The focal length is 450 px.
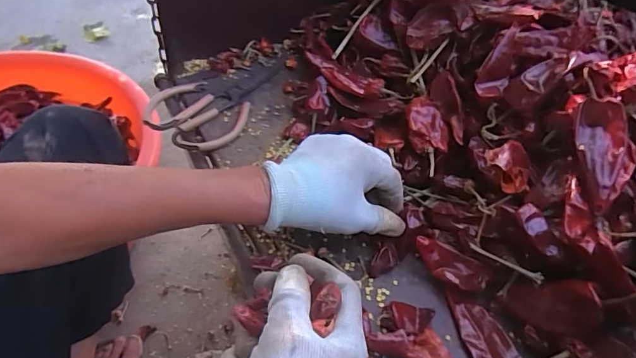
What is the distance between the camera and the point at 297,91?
558mm

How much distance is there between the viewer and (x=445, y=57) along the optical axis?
0.50 metres

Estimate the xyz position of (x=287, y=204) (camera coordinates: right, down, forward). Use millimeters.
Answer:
(-23, 19, 339)

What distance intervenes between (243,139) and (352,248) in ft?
0.58

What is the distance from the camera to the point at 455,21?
487 millimetres

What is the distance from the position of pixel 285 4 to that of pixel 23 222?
1.591 feet

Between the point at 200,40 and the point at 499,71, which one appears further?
the point at 200,40

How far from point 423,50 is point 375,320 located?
29.4 cm

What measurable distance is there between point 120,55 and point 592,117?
4.109 feet

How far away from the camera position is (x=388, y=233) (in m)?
0.40

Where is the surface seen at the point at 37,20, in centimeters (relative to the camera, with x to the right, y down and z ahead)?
(-85.6, -48.4, 137.2)

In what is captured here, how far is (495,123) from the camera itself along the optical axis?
42.2 centimetres

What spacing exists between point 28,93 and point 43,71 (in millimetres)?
55

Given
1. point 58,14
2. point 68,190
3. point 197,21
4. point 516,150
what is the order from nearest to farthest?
point 68,190
point 516,150
point 197,21
point 58,14

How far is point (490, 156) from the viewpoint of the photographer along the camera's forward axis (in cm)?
37.2

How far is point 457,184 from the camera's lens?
414 millimetres

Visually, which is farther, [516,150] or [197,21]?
[197,21]

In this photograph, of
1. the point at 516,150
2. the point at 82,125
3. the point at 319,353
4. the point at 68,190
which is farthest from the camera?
the point at 82,125

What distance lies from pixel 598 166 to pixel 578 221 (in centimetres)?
4.6

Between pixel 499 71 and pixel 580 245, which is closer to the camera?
pixel 580 245

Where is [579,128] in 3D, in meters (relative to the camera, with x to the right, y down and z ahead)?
(0.213, -0.041, 0.357)

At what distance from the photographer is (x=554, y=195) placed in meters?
0.37

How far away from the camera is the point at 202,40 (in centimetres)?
71.2
